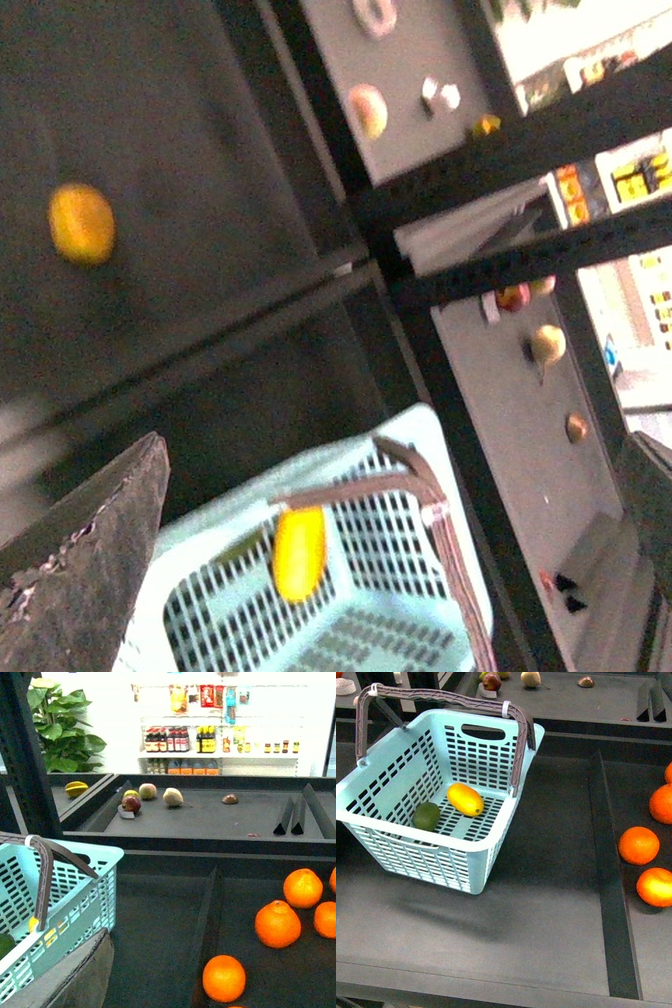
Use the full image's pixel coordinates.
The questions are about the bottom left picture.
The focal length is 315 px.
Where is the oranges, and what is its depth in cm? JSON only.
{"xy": [335, 905], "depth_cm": 69.0}
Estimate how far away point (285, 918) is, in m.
0.649
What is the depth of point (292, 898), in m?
0.762
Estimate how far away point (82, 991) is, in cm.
8.2
